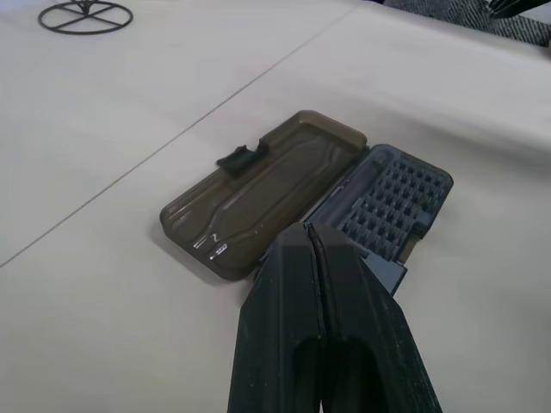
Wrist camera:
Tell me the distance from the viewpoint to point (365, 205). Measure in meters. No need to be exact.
0.27 meters
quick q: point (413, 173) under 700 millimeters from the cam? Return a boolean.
true
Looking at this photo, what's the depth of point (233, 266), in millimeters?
232 millimeters
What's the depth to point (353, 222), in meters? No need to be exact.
0.25 meters
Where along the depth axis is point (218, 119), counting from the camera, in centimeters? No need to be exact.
35 centimeters
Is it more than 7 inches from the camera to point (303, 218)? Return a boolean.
true
